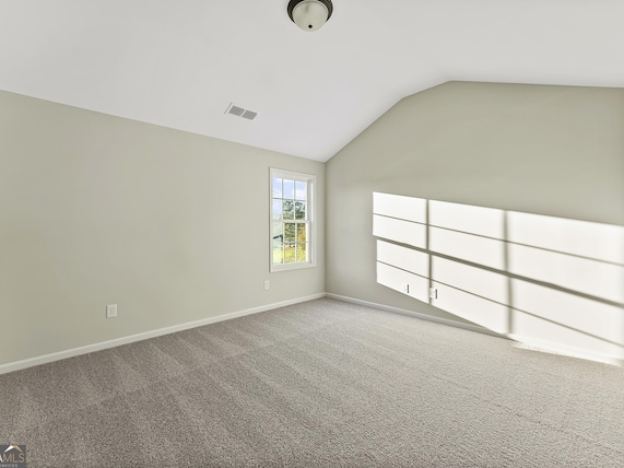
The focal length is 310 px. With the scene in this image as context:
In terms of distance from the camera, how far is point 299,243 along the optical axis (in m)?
5.08

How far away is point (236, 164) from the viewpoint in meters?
4.09

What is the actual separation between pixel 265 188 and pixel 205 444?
10.8 ft

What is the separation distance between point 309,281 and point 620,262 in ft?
12.0

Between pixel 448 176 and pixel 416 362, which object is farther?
pixel 448 176

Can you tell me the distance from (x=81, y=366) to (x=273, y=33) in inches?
132

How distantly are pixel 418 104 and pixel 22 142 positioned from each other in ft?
14.1

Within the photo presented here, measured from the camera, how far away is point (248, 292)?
4249 mm

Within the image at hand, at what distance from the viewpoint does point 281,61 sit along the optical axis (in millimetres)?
3079

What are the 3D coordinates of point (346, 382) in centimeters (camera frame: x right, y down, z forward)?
(27, 115, 239)

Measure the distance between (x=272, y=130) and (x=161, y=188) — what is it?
1.60m

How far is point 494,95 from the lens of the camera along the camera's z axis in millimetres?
3477

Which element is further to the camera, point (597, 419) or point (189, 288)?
point (189, 288)

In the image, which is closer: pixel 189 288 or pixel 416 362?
pixel 416 362

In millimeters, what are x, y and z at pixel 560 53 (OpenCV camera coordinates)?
(1963, -1432, 2470)

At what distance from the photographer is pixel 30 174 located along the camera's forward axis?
2.59 m

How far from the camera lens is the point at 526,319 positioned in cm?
328

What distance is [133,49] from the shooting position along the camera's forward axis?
252cm

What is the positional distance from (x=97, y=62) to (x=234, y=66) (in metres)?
1.15

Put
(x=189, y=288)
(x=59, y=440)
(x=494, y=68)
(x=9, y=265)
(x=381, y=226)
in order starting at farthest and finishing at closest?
(x=381, y=226)
(x=189, y=288)
(x=494, y=68)
(x=9, y=265)
(x=59, y=440)

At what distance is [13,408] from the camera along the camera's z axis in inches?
78.0

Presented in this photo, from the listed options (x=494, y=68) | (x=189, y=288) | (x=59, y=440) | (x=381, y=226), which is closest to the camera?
(x=59, y=440)

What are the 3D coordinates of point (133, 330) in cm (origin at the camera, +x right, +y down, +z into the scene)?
(-188, 102, 320)
